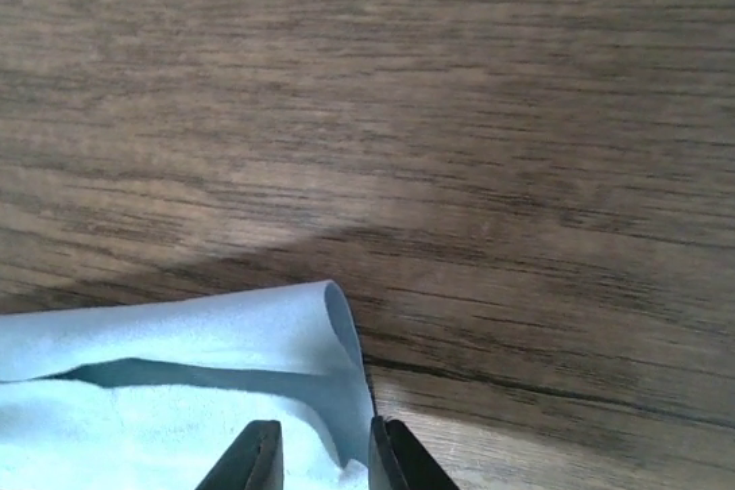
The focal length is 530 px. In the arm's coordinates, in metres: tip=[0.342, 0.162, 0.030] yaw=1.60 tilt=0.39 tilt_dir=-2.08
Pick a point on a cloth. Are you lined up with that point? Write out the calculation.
Cloth: at (112, 401)
Going straight down, the gripper lands at: (342, 419)
Offset right in the image ≈ -0.056 m
Offset up in the image ≈ -0.006 m (as if seen from straight overhead; perspective puts the point's pixel above the landing spot)
Image right, in the arm's axes = (cos(yaw), sin(yaw)) = (cos(1.60), sin(1.60)) = (-0.029, 1.000)
Image up, in the arm's axes = (-sin(yaw), cos(yaw)) = (-1.000, -0.029)
Move = offset right × image right + offset up × image up = -0.056 × (-0.029, 1.000) + (-0.006) × (-1.000, -0.029) = (0.008, -0.056) m
Goal = tip + move = (0.342, 0.162) + (0.008, -0.056) = (0.350, 0.106) m
Distance to move = √(0.008² + (-0.056)²) = 0.057 m
Lined up (within 0.02 m)? 0.057 ≥ 0.02, so no
